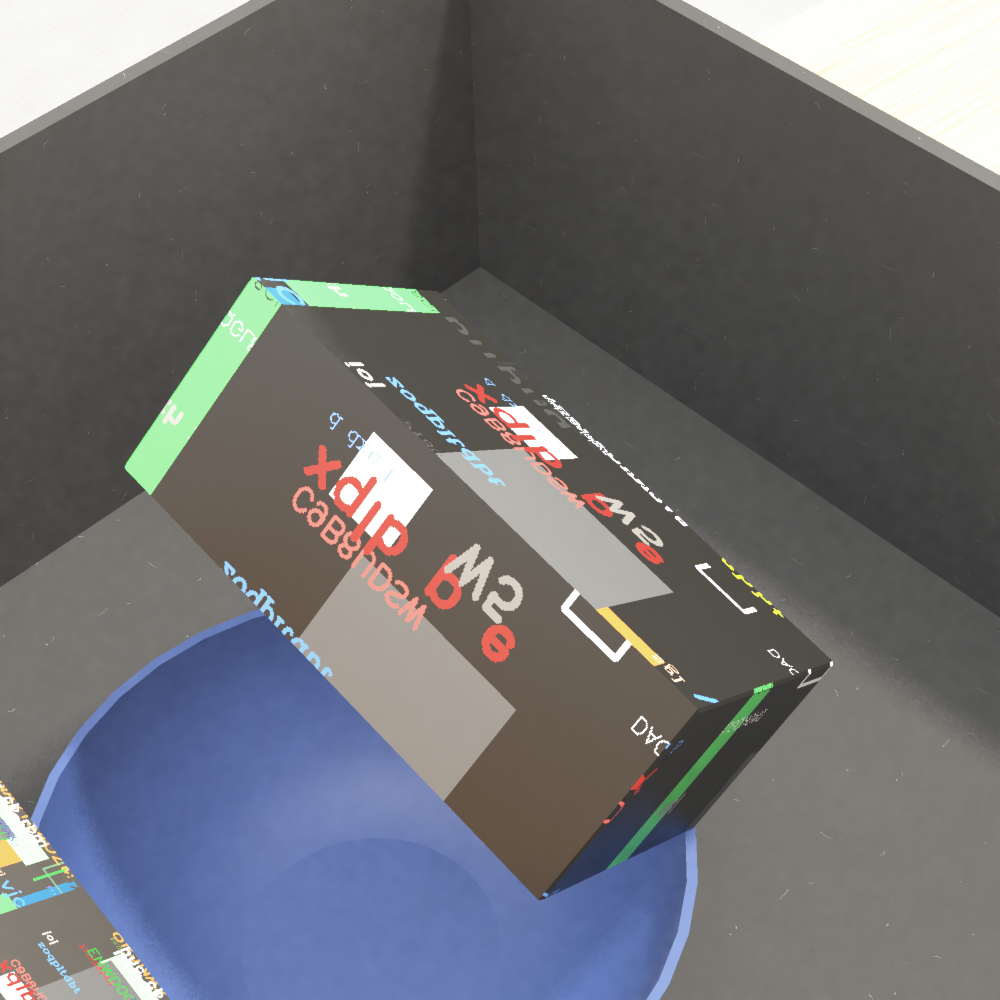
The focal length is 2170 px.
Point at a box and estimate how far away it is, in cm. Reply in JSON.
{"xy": [473, 573], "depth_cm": 52.9}
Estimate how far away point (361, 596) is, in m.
0.544
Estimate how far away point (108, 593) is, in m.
0.745
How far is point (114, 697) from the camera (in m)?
0.645
